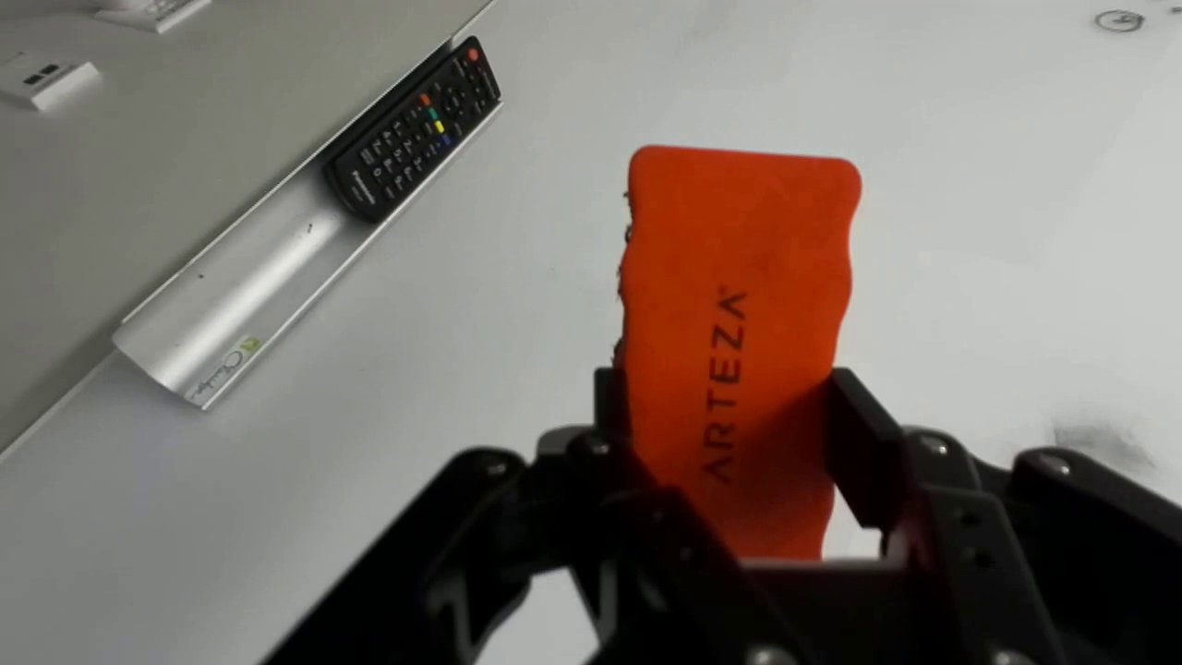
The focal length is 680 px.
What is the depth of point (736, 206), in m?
0.15
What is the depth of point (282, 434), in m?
0.39
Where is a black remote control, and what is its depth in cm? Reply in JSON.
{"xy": [404, 141], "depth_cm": 47.0}
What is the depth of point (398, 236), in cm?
47.9
